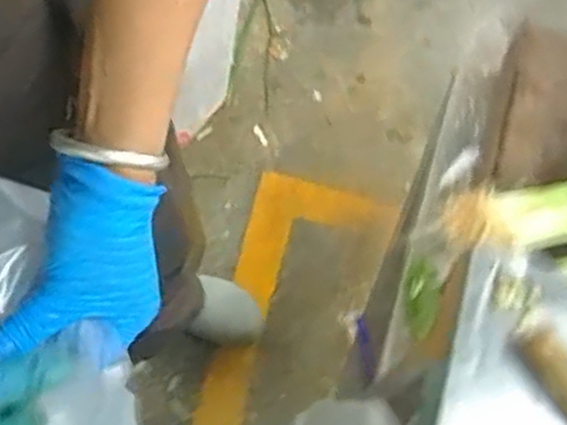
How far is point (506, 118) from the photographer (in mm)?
951

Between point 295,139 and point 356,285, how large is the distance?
12.53 inches

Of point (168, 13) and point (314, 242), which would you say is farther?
point (314, 242)

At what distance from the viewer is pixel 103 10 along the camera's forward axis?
14.95 inches

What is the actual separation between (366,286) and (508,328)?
2.732ft

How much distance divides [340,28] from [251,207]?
479 mm

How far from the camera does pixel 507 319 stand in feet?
1.900

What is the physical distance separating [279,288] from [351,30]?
2.044 feet

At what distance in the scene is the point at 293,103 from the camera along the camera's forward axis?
1.569 metres

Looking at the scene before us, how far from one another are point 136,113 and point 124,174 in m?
0.032

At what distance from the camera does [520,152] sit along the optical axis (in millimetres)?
917

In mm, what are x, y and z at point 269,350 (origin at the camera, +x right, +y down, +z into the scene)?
(-27, 238, 1346)

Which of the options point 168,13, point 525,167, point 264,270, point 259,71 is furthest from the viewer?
point 259,71

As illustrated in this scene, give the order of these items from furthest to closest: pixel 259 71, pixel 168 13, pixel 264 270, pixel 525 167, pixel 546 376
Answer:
pixel 259 71 > pixel 264 270 > pixel 525 167 > pixel 546 376 > pixel 168 13

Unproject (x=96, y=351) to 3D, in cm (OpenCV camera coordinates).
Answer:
(-10.2, 7.5, 40.9)

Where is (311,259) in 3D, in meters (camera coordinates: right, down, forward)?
(0.048, 0.085, 1.428)

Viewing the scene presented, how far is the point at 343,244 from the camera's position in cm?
143.8

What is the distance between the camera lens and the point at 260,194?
1.479m

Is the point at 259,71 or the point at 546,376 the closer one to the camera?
the point at 546,376

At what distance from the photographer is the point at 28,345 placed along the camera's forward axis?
0.404 m

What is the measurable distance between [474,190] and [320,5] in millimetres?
976

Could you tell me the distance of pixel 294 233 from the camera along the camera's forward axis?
4.755 ft

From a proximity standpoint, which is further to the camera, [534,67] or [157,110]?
[534,67]
